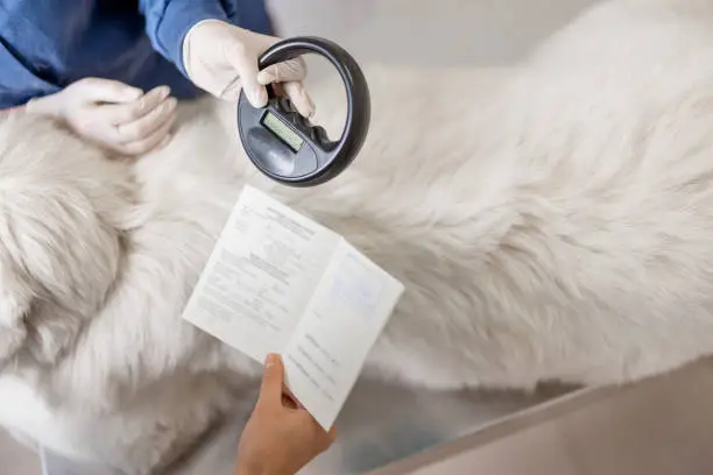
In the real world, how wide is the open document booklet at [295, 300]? ~20 centimeters.
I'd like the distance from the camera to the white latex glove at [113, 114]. ~111 centimeters.
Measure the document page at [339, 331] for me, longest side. ~16 centimeters.
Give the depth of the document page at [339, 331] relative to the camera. ~110 centimeters.
